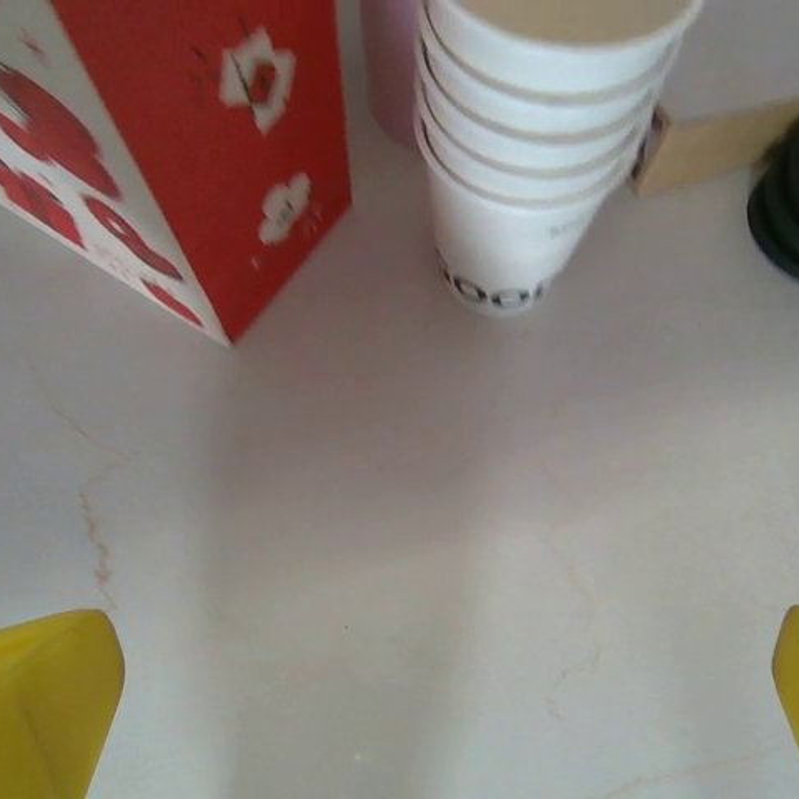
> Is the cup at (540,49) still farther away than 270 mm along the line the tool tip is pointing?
No.
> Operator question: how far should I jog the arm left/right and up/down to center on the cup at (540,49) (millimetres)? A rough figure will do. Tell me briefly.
Translate 26 mm to the right and 81 mm up.
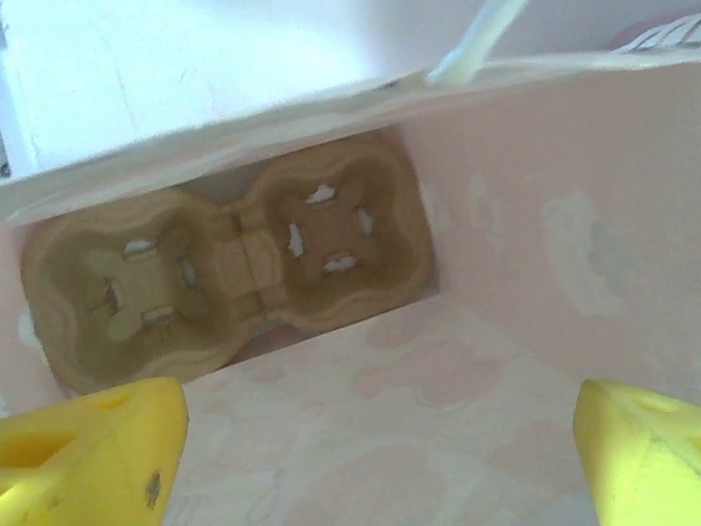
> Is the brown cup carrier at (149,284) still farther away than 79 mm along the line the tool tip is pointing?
Yes.
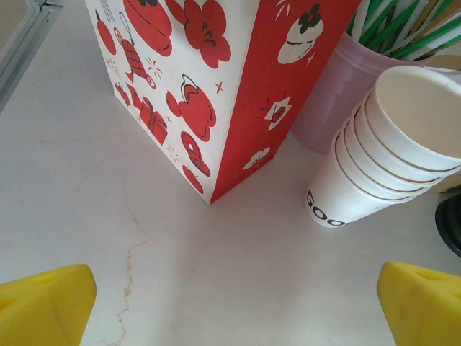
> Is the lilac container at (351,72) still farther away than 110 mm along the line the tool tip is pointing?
Yes.
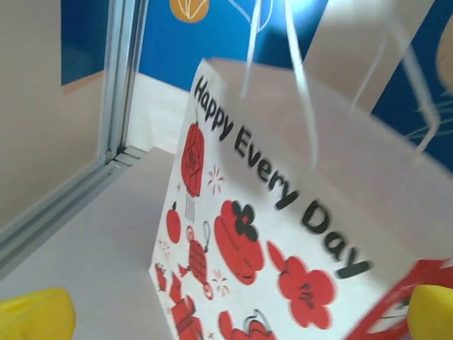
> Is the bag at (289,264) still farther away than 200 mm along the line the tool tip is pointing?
No.
